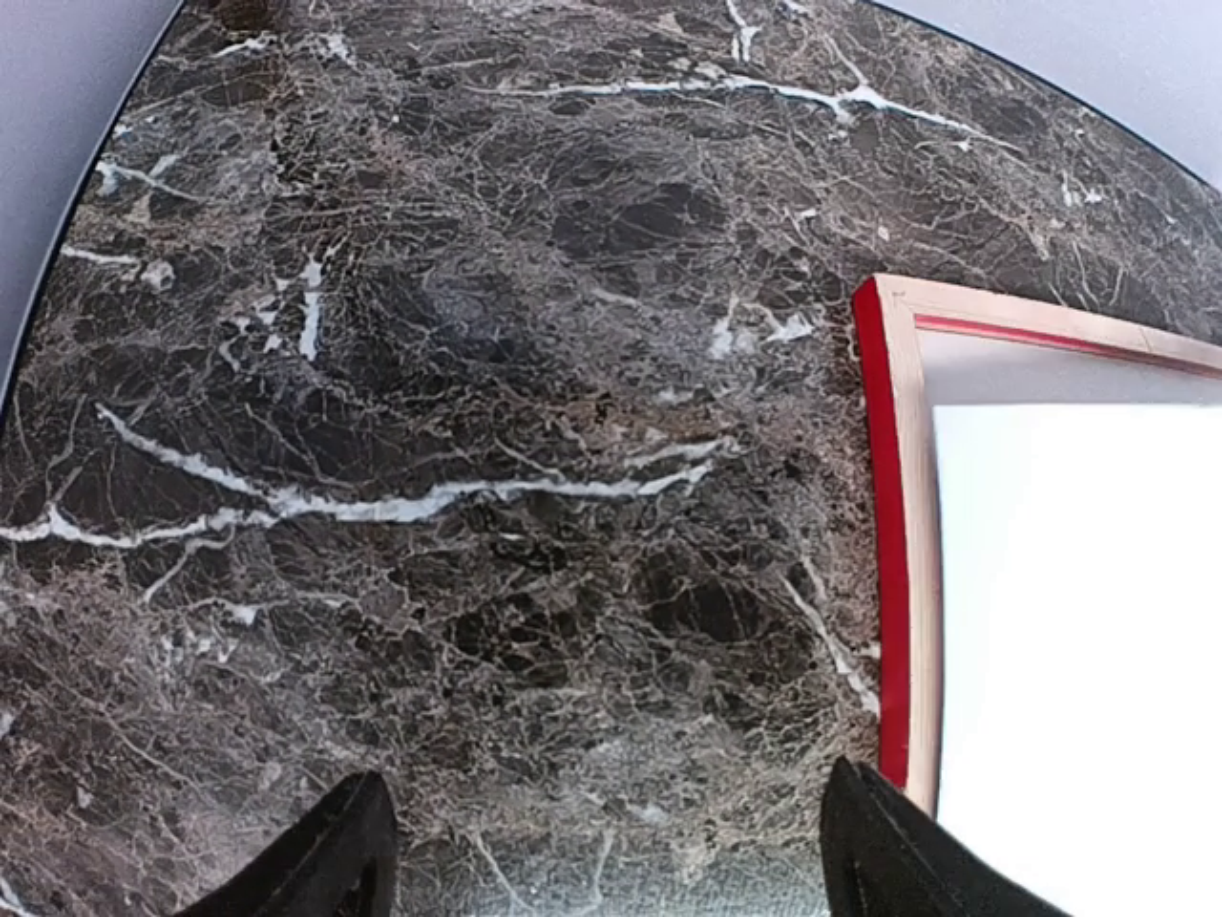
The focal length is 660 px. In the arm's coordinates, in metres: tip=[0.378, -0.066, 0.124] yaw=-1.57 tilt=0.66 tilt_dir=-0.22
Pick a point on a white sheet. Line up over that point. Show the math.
White sheet: at (1079, 507)
Where the gripper would land: (552, 708)
Gap right in the picture ~ 0.220 m
Gap up in the picture ~ 0.059 m
Picture right, in the arm's axes = (cos(yaw), sin(yaw)) = (cos(-1.57), sin(-1.57)) = (0.001, -1.000)
Picture up, in the arm's axes = (-sin(yaw), cos(yaw)) = (1.000, 0.001)
Move = gap right * picture right + gap up * picture up = 0.220 * (0.001, -1.000) + 0.059 * (1.000, 0.001) = (0.059, -0.220) m
Target = tip + move = (0.378, -0.066) + (0.059, -0.220) = (0.437, -0.286) m
Distance to move = sqrt(0.059**2 + (-0.220)**2) = 0.228 m
Lined up to begin with (within 0.02 m)? 0.228 >= 0.02, so no
